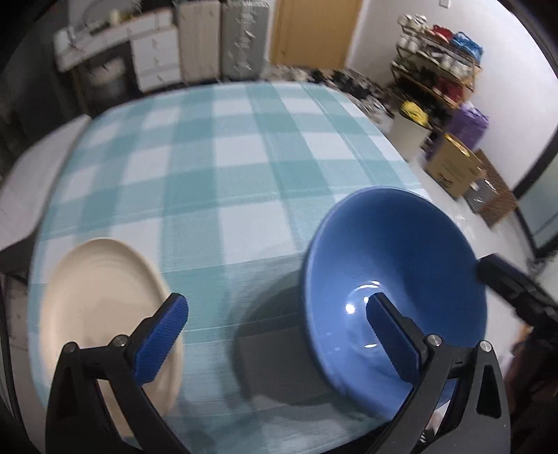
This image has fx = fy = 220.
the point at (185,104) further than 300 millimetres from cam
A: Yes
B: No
A
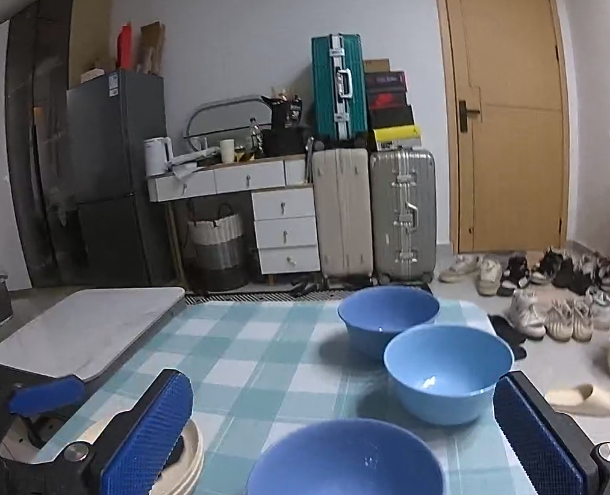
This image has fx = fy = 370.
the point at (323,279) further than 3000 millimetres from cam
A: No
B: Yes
A
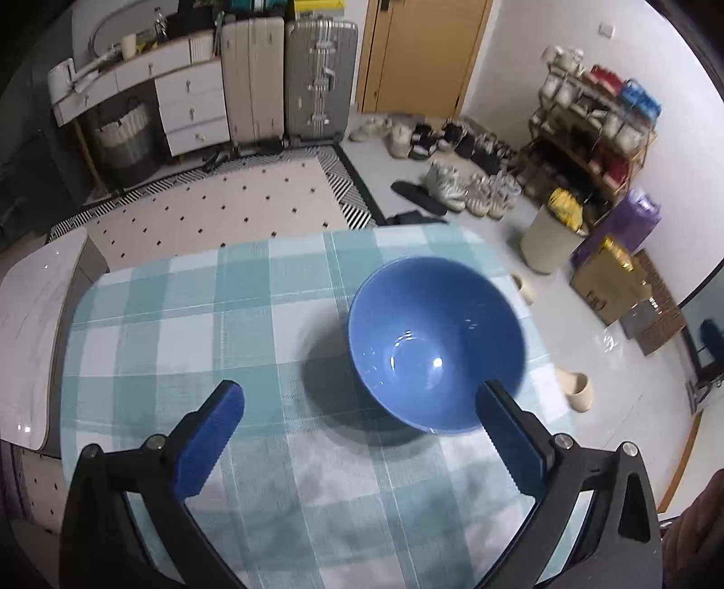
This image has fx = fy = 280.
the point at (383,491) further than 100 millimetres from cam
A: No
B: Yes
B
